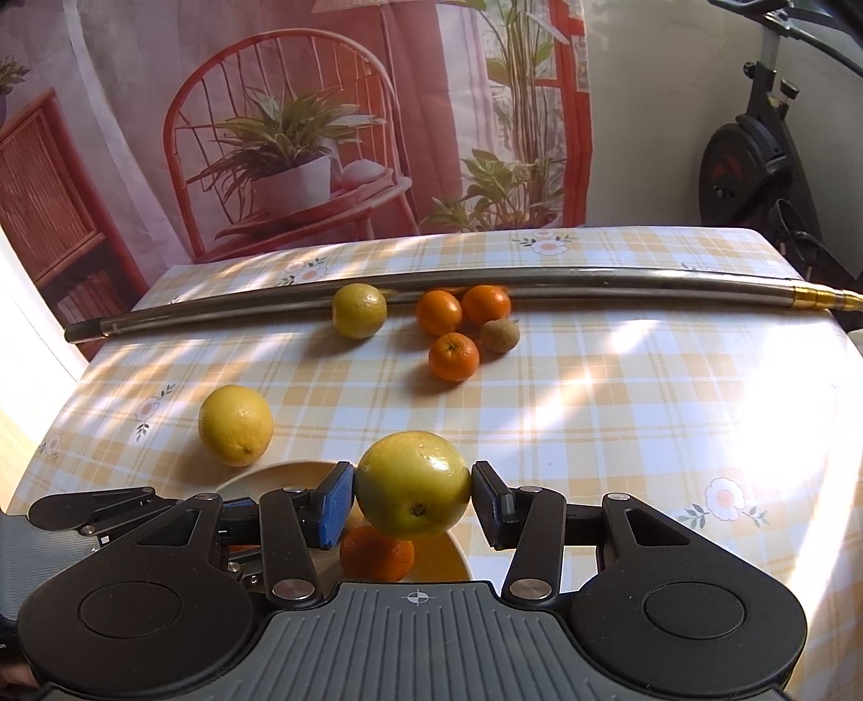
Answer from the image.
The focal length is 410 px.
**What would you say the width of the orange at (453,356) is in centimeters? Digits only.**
3.6

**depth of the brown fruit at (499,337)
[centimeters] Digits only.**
29.4

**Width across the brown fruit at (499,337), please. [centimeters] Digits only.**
3.0

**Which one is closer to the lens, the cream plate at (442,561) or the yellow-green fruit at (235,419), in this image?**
cream plate

